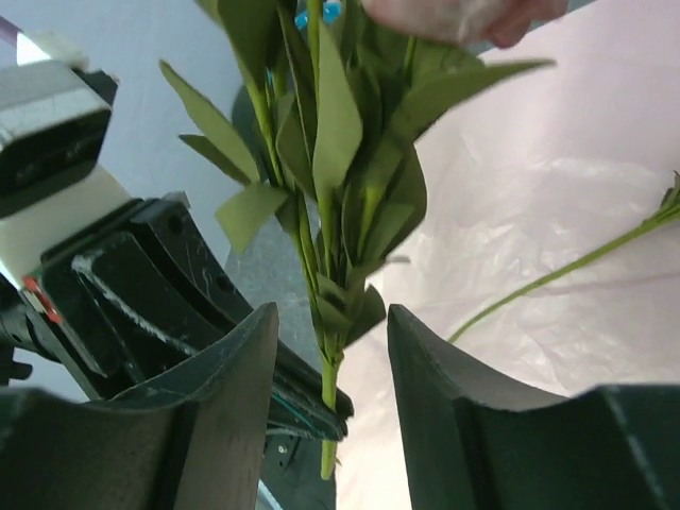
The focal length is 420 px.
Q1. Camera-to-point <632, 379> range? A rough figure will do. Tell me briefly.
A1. Looking through the camera, point <632, 379> is about 12 inches away.

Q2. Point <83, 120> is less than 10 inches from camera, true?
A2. yes

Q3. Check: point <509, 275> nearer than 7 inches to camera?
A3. no

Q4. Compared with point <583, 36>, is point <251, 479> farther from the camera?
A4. no

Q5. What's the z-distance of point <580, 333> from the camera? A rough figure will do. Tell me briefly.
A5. The camera depth at point <580, 333> is 14 inches.

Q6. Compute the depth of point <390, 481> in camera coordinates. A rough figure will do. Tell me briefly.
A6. Looking through the camera, point <390, 481> is about 17 inches away.

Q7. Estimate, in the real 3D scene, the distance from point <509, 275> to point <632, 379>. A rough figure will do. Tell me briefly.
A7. Going straight from point <509, 275> to point <632, 379> covers 5 inches.

